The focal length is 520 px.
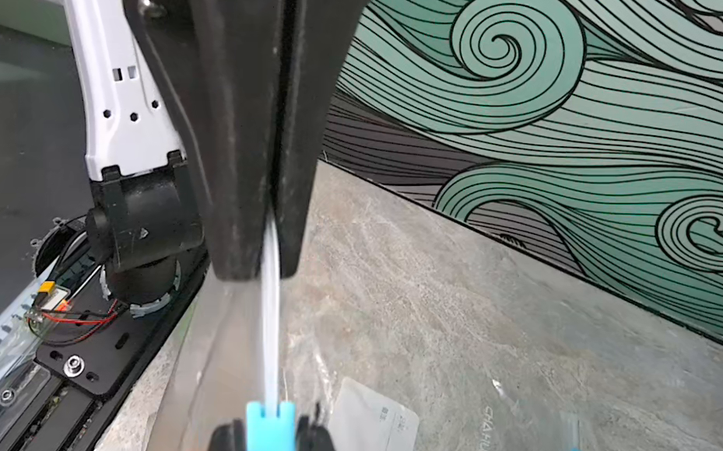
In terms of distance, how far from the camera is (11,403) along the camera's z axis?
1.273 ft

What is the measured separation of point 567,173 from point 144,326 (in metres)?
0.490

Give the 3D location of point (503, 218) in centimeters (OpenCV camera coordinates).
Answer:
(17.6, -1.3, 71.4)

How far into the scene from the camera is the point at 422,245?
25.08 inches

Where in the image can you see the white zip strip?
(272, 333)

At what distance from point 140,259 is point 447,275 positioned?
0.354 meters

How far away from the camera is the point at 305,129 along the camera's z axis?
9.9 cm

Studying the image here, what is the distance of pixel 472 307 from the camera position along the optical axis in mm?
602

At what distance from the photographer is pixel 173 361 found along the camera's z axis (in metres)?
0.452

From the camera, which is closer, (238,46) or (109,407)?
(238,46)

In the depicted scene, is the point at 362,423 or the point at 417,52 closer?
the point at 362,423

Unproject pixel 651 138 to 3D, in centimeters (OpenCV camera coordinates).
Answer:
(29.7, -9.0, 59.9)

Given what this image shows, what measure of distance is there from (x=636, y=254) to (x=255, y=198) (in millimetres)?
687

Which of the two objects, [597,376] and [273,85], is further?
[597,376]

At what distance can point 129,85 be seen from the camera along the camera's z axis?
1.142 feet

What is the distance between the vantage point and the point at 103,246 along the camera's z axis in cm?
36.7

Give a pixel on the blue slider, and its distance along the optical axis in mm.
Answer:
(268,449), 93 mm

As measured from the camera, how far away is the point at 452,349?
1.835 feet

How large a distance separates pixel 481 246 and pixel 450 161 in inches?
4.12
